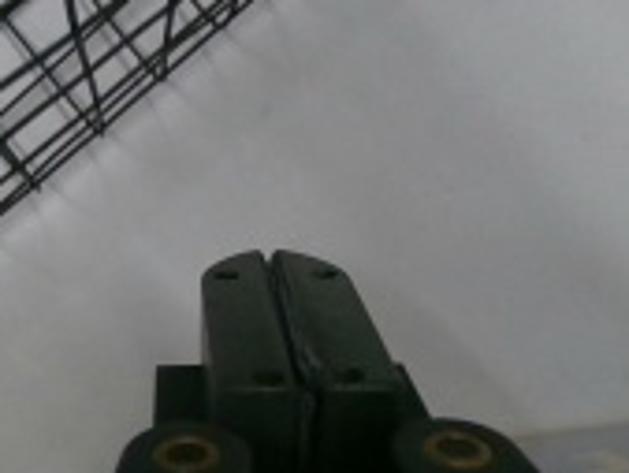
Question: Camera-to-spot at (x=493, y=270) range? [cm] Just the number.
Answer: 13.9

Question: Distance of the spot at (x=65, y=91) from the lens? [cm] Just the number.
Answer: 12.2

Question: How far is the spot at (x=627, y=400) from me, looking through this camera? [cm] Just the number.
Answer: 14.0

